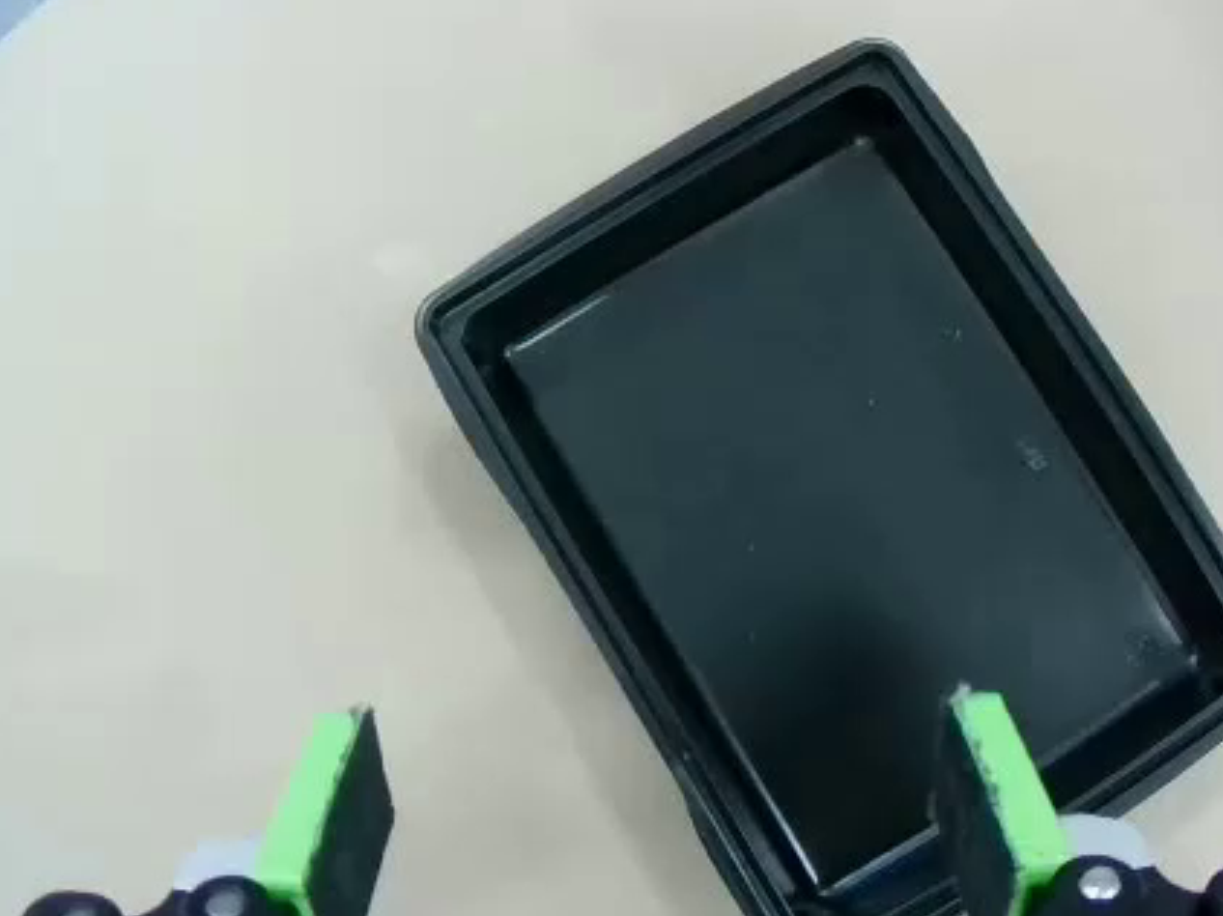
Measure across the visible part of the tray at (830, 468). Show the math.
Real size ~ 13.5 cm
Opposite edges: (604, 654), (1103, 354)
Apparent size = sqrt((1103 - 604)**2 + (654 - 354)**2) = 582 px
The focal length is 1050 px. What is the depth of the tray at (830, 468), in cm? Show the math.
Distance from the camera = focal length * real size / apparent size = 1050 * 13.5 / 582 = 24.4 cm
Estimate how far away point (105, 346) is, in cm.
29.4
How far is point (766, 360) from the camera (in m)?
0.267
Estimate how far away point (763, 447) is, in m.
0.263
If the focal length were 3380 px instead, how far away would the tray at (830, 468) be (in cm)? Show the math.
Distance from the camera = focal length * real size / apparent size = 3380 * 13.5 / 582 = 78.4 cm
